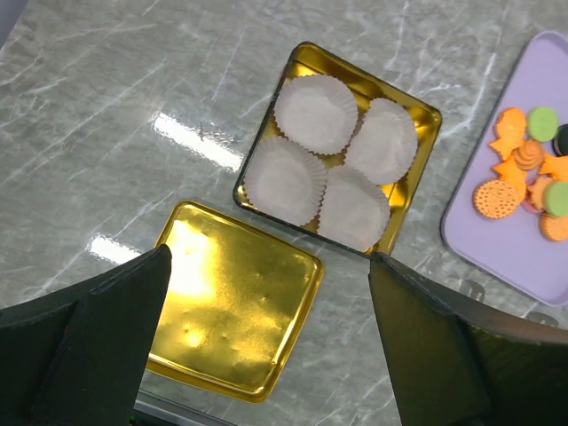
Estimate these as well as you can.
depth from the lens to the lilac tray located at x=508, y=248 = 44 cm.
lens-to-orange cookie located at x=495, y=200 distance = 41 cm.
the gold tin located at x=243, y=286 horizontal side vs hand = Left.
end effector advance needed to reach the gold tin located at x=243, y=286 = 10 cm.
